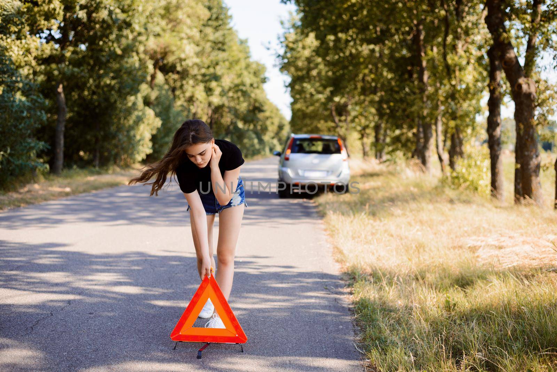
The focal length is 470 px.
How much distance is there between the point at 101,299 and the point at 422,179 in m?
12.6

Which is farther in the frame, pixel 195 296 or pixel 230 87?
pixel 230 87

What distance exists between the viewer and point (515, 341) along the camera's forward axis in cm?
332

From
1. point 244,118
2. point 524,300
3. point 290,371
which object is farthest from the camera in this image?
point 244,118

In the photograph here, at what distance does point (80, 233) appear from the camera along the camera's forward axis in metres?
7.93

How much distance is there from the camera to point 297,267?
19.9 ft

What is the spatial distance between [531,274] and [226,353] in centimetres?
329

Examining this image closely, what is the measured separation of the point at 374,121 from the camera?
25.3 meters

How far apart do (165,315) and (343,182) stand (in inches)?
391

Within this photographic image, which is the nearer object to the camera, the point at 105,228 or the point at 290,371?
the point at 290,371

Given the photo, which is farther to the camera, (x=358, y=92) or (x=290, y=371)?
(x=358, y=92)

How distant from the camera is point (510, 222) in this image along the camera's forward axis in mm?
7820

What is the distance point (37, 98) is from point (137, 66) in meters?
8.06

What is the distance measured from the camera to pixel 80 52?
1830 centimetres

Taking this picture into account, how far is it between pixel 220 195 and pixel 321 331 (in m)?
1.42

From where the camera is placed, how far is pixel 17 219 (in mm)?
8992

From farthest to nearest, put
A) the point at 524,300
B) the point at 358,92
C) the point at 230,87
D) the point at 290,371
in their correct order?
the point at 230,87, the point at 358,92, the point at 524,300, the point at 290,371

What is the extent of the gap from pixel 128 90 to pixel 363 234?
1683 cm

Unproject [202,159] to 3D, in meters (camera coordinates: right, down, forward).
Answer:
(-0.58, -0.20, 3.53)

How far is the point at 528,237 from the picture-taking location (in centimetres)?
639

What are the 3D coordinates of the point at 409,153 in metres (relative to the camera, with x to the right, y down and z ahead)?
(6.49, -1.61, 23.08)

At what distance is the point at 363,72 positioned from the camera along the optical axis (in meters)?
19.9

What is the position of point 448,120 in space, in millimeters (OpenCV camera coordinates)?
(6180, -2367, 16953)
